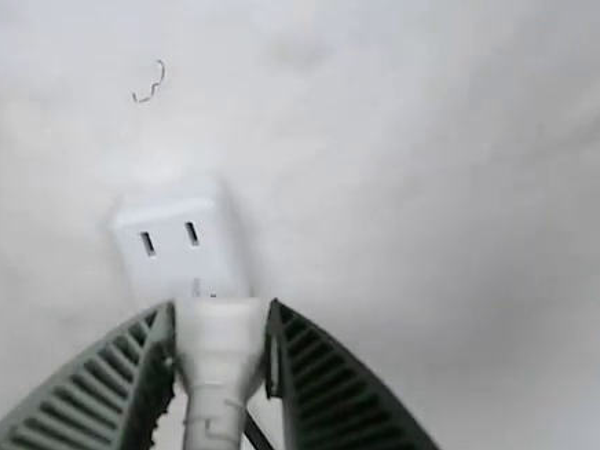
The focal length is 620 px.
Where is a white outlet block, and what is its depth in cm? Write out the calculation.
Location: (176, 236)
Endpoints: (125, 260), (237, 234)
Apparent size = √((237 − 125)² + (260 − 234)²) = 115 px
Physical size ≈ 3.2 cm
Depth = focal length × physical size ÷ apparent size = 620 × 3.2 ÷ 115 = 17.3 cm
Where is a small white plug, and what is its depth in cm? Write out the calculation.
Location: (219, 332)
Endpoints: (185, 386), (258, 386)
Apparent size = 258 − 185 = 73 px
Physical size ≈ 1.5 cm
Depth = focal length × physical size ÷ apparent size = 620 × 1.5 ÷ 73 = 12.7 cm
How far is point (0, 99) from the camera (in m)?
0.162
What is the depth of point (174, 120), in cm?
16.5
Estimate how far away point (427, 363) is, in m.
0.200
